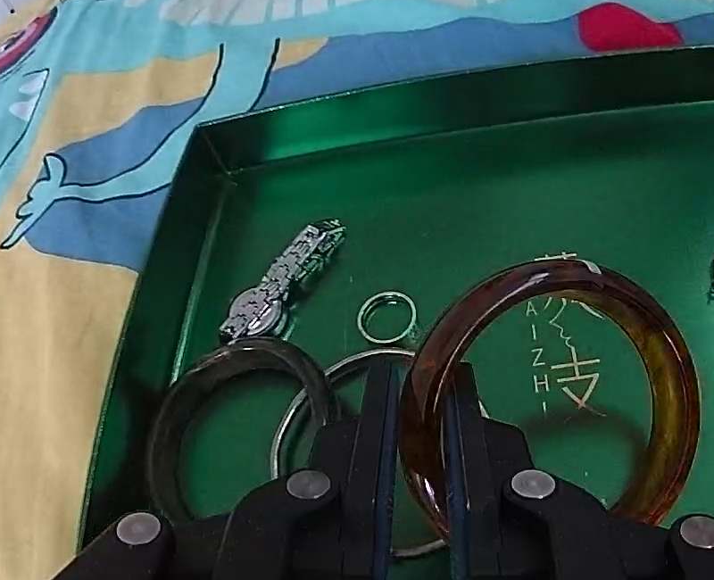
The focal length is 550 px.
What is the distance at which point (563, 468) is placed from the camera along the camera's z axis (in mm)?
146

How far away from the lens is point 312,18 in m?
0.32

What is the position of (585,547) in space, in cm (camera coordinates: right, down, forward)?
(3.0, 3.7, 6.6)

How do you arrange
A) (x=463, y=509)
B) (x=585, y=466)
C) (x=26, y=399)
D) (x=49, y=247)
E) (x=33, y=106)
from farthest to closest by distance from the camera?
(x=33, y=106) > (x=49, y=247) > (x=26, y=399) > (x=585, y=466) > (x=463, y=509)

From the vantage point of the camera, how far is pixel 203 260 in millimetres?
230

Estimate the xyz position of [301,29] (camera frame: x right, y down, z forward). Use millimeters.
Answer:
(-39, -164, 320)

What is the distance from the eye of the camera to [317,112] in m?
0.23

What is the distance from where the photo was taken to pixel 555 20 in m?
0.25

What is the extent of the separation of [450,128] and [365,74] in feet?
0.23

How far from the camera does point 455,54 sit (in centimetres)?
25.7

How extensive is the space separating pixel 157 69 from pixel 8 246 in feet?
0.54

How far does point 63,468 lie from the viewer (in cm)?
19.2

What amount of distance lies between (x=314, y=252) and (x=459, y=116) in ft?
0.28

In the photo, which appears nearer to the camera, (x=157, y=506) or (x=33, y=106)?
(x=157, y=506)

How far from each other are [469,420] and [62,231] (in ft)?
0.85

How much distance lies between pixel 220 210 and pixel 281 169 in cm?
3.4

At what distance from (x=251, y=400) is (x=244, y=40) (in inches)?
9.97

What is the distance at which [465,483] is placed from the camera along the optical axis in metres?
0.08

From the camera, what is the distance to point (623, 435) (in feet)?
0.47

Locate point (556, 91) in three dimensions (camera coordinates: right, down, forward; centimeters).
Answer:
(8.3, -8.3, 21.0)

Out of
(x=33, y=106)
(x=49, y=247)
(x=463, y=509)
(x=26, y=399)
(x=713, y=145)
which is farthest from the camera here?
(x=33, y=106)

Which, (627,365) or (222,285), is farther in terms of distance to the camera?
(222,285)

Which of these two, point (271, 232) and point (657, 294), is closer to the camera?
point (657, 294)
